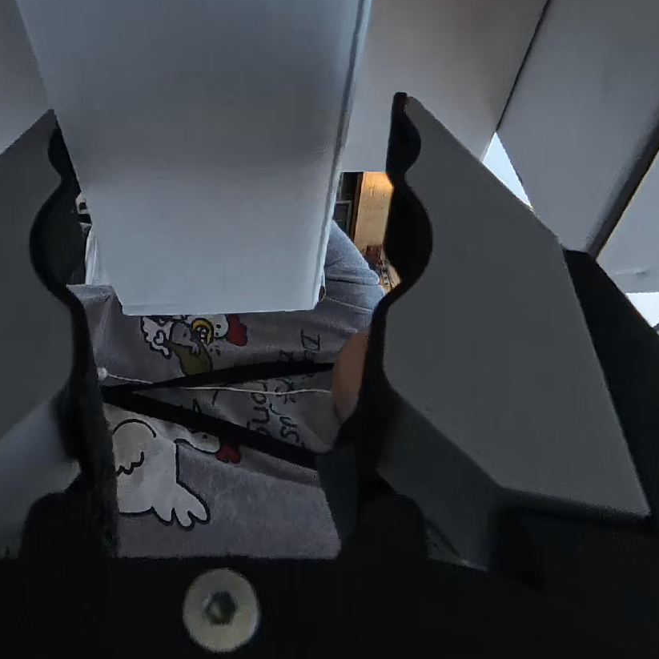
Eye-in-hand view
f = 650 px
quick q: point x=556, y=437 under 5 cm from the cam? No
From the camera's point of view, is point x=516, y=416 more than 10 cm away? No
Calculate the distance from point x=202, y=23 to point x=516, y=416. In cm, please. 6.4 cm
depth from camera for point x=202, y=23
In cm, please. 8.3 cm
